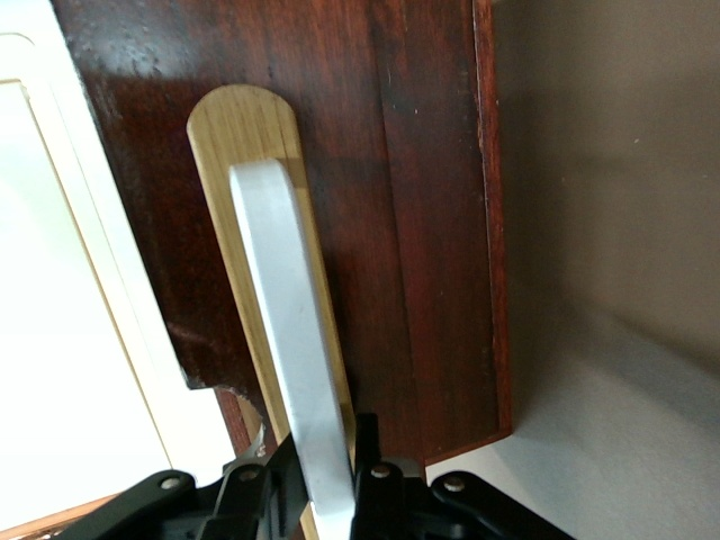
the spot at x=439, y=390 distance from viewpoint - 247 millimeters
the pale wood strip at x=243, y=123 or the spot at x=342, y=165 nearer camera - the pale wood strip at x=243, y=123
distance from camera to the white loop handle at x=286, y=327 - 115 millimeters
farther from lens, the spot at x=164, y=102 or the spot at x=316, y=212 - the spot at x=316, y=212
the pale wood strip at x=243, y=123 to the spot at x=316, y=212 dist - 63 millimeters
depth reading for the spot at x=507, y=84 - 254 millimeters
